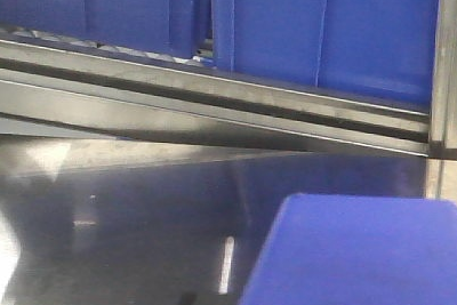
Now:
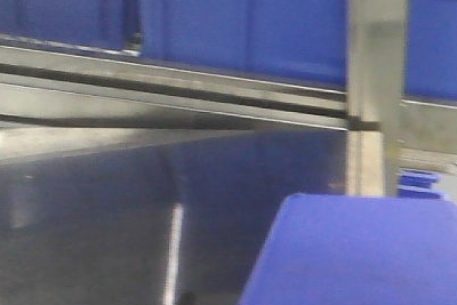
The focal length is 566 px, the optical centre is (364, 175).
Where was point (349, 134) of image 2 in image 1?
[429, 161]
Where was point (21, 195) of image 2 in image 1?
[82, 219]
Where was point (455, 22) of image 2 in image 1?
out of view
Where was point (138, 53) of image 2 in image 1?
[208, 63]
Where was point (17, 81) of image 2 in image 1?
[84, 90]
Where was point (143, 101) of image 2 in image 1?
[211, 115]
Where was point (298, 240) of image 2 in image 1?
moved
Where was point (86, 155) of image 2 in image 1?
[151, 174]
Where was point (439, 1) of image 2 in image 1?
out of view
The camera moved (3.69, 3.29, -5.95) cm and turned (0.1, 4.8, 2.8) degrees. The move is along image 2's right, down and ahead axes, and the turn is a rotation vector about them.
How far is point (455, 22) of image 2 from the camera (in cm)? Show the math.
Match in image 1: out of view, so can't triangulate
Depth: about 69.6 cm
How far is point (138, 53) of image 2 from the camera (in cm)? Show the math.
Match in image 1: (208, 63)
Lens distortion: small
Corrected for the turn = (208, 63) rotated by (-0.1, -4.8, -2.8) degrees = (150, 70)
Shift in y = 70 - 53 = 17 px
Pixels from centre = 70 - 175 = -105 px
Depth = (focal length * move down - pixels from centre * move ahead) / shift = (566 * 3.29 - (-105) * (-5.95)) / 17 = (1862.14 - 624.75) / 17 = 1237.39 / 17 = 72.8 cm
